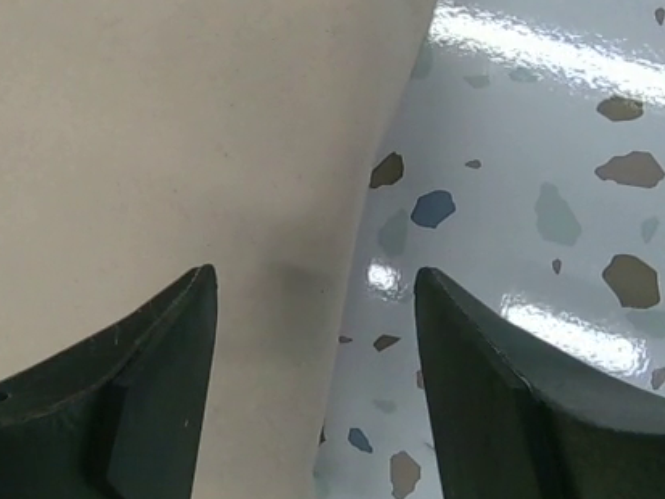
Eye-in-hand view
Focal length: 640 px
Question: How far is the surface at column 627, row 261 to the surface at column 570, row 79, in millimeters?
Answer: about 64 mm

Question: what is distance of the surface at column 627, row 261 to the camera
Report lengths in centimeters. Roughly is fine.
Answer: about 21 cm

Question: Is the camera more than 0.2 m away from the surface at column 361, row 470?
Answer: yes

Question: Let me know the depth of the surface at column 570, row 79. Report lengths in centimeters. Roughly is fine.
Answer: about 20 cm

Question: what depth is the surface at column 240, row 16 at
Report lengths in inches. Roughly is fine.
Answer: about 7 in

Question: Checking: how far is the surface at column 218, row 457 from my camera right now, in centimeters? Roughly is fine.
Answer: about 19 cm

